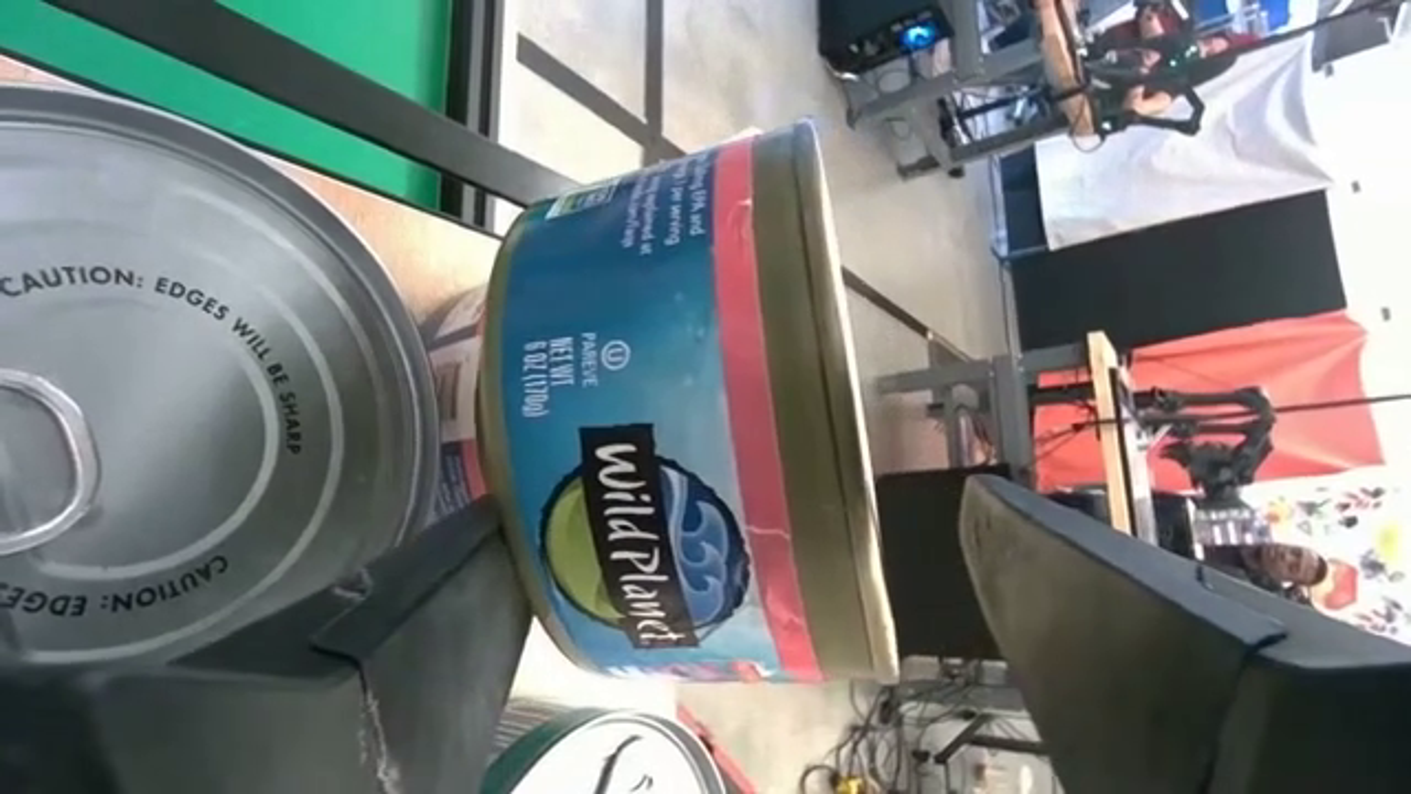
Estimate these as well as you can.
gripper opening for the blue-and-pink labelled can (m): 0.05
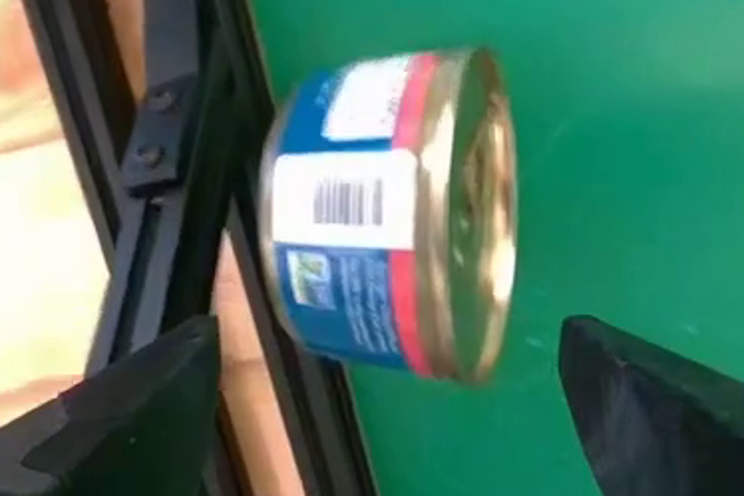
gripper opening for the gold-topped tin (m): 0.07
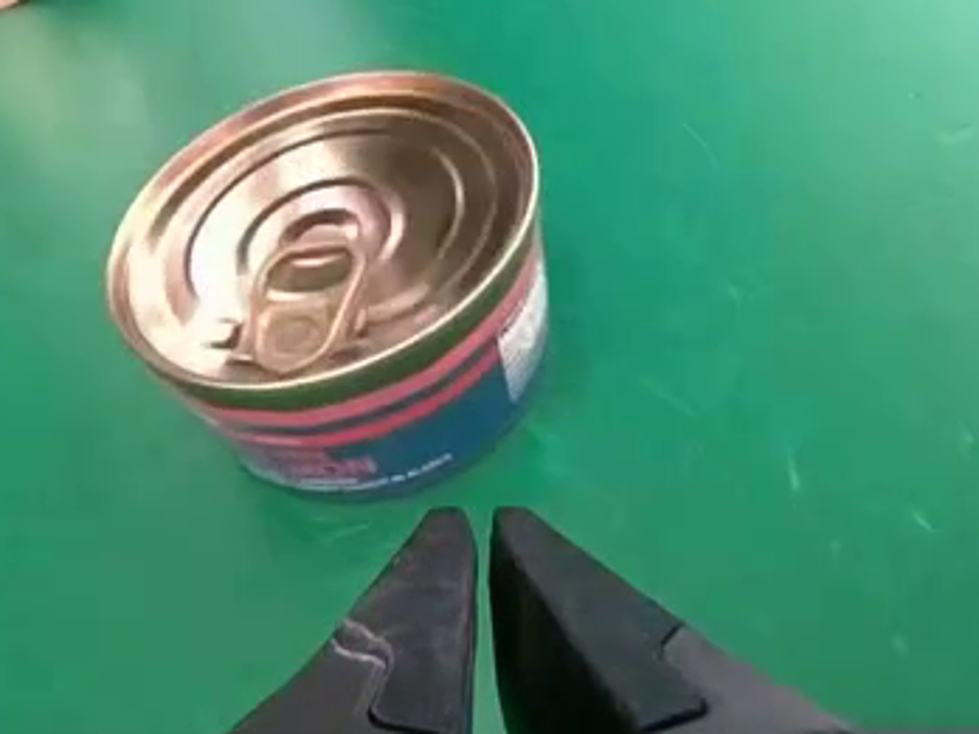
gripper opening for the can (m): 0.08
